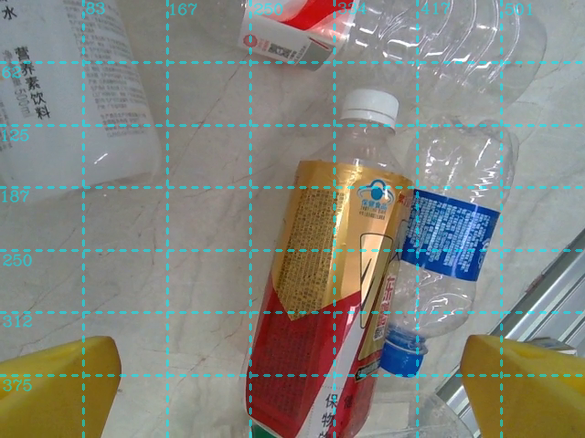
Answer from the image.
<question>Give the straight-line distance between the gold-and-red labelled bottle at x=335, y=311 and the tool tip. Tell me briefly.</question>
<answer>That's about 78 millimeters.</answer>
